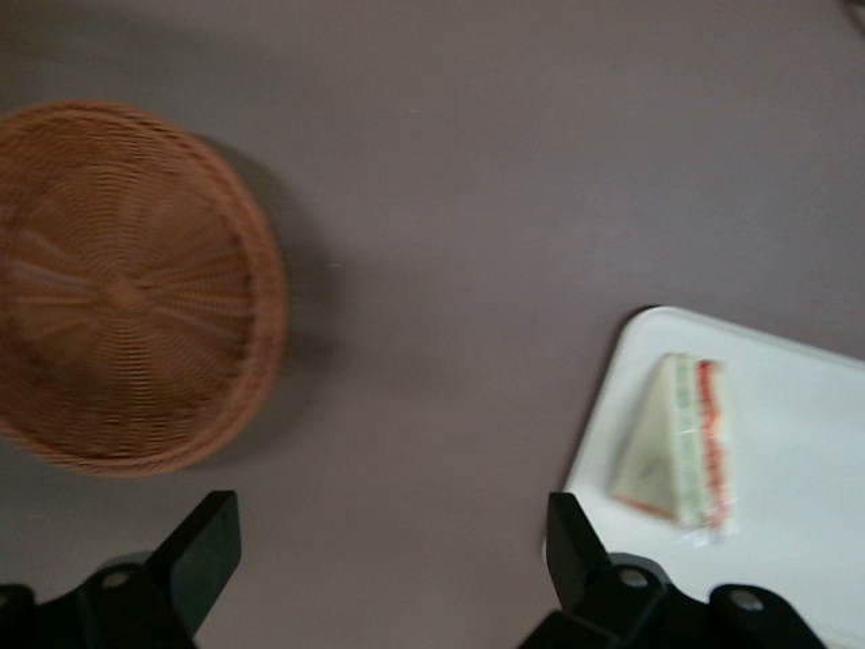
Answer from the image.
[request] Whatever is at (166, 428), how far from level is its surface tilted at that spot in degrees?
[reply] 60
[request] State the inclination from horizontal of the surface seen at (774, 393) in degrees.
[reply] 1
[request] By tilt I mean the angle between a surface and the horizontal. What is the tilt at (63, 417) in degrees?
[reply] 52
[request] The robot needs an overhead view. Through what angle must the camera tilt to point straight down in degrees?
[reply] 10
